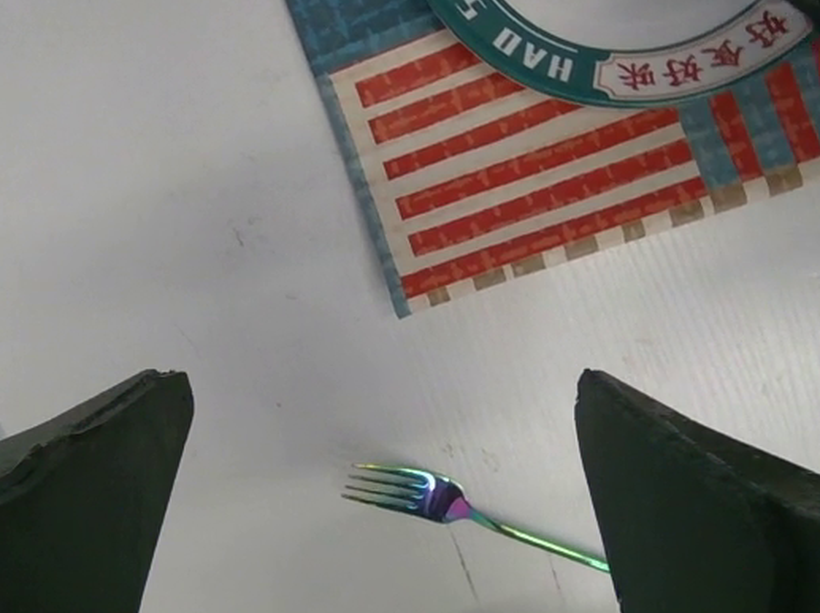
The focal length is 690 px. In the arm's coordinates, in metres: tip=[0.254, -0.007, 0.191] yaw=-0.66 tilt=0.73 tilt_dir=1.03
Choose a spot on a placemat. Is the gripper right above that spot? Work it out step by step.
Placemat: pixel (511, 181)
Spot straight below the gripper: (418, 285)
Error right in the picture: about 0.040 m
Error up in the picture: about 0.045 m
Picture right, in the arm's axes = (cos(yaw), sin(yaw)) = (cos(-0.66), sin(-0.66)) = (0.790, -0.613)
Picture up, in the arm's axes = (-sin(yaw), cos(yaw)) = (0.613, 0.790)
Move = error right * picture right + error up * picture up = 0.040 * (0.790, -0.613) + 0.045 * (0.613, 0.790) = (0.059, 0.011) m
Target = tip + move = (0.254, -0.007) + (0.059, 0.011) = (0.313, 0.004) m
Length of the move = sqrt(0.059^2 + 0.011^2) = 0.060 m
Lined up (within 0.02 m)? 0.060 >= 0.02, so no
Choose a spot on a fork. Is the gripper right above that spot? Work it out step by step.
Fork: pixel (417, 493)
Spot straight below the gripper: (418, 285)
Error right in the picture: about 0.000 m
Error up in the picture: about -0.104 m
Picture right, in the arm's axes = (cos(yaw), sin(yaw)) = (cos(-0.66), sin(-0.66)) = (0.790, -0.613)
Picture up, in the arm's axes = (-sin(yaw), cos(yaw)) = (0.613, 0.790)
Move = error right * picture right + error up * picture up = 0.000 * (0.790, -0.613) + (-0.104) * (0.613, 0.790) = (-0.064, -0.082) m
Target = tip + move = (0.254, -0.007) + (-0.064, -0.082) = (0.190, -0.089) m
Length of the move = sqrt((-0.064)^2 + (-0.082)^2) = 0.104 m
Lined up (within 0.02 m)? 0.104 >= 0.02, so no
